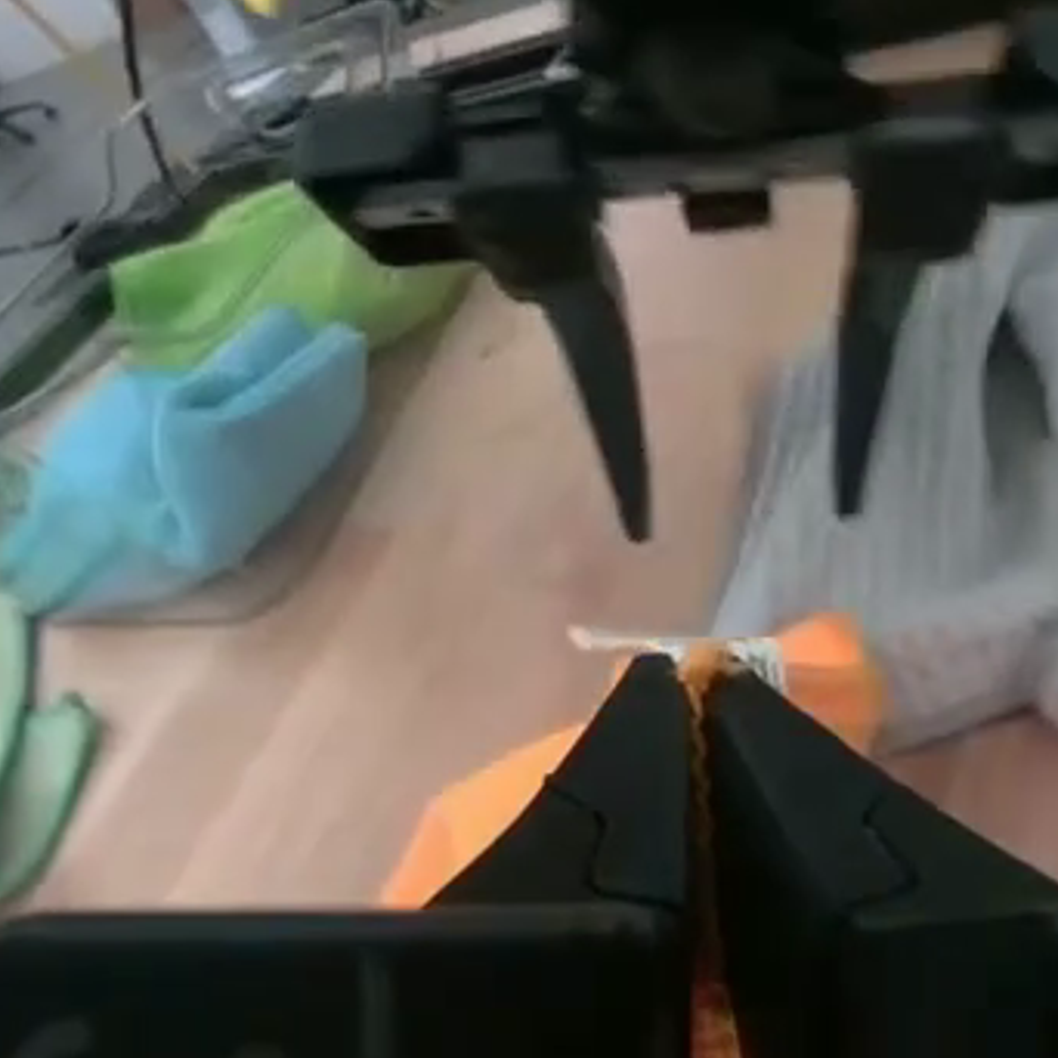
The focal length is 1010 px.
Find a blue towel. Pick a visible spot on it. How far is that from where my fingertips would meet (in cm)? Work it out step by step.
Where the fingertips would meet: at (691, 709), depth: about 11.0 cm
Blue towel: at (190, 453), depth: about 32.0 cm
Forward = object depth - fingertip depth = 32.0 - 11.0 = 21.0 cm
Right of the fingertips: about -14.1 cm
Down from the fingertips: about -4.5 cm
Distance = sqrt(forward^2 + right^2 + down^2) = sqrt(21.0^2 + (-14.1)^2 + (-4.5)^2) = 25.7 cm
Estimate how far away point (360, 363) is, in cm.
37.0
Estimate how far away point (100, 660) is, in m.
0.363
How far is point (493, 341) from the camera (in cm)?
40.3
